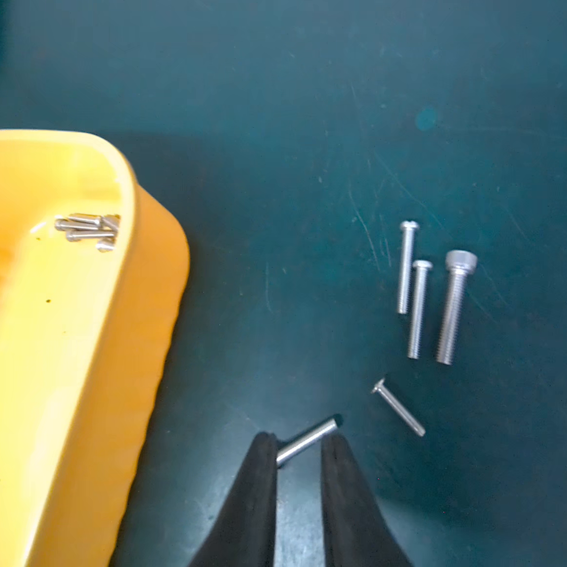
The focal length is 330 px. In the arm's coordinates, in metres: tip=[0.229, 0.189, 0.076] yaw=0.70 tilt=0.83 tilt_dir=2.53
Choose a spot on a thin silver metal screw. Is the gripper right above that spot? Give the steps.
Thin silver metal screw: at (410, 225)
Where the gripper would land: (322, 432)
Gap right in the image ≈ 0.048 m
Gap up in the image ≈ 0.093 m
Image right, in the arm's axes = (cos(yaw), sin(yaw)) = (cos(0.70), sin(0.70)) = (0.765, 0.644)
Image up, in the arm's axes = (-sin(yaw), cos(yaw)) = (-0.644, 0.765)
Move = gap right × image right + gap up × image up = 0.048 × (0.765, 0.644) + 0.093 × (-0.644, 0.765) = (-0.023, 0.102) m
Goal = tip + move = (0.229, 0.189) + (-0.023, 0.102) = (0.206, 0.291) m
Distance to move = √((-0.023)² + 0.102²) = 0.105 m
Lined up (within 0.02 m)? 0.105 ≥ 0.02, so no
